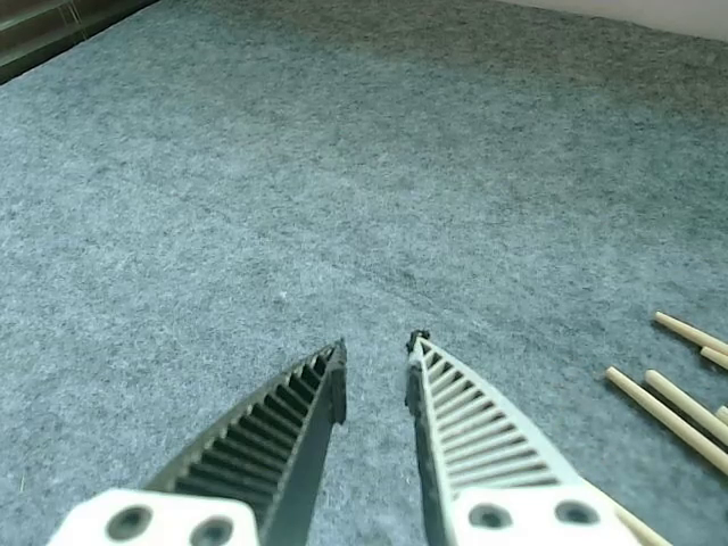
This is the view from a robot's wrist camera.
Which of pixel <126, 242> and pixel <610, 294> is at the greater distance from the camera? Pixel <126, 242>.
Say the depth of pixel <241, 473>. Roughly 3.5 inches.
From this vantage point, how far off is pixel <573, 34>? Roughly 15.1 inches.
In this image, which is closer: pixel <82, 424> or pixel <79, 129>? Pixel <82, 424>.
how far is it pixel <79, 129> to pixel <82, 424> Roughly 8.7 inches.
Need depth of pixel <512, 290> from the camera. Roughly 9.3 inches.
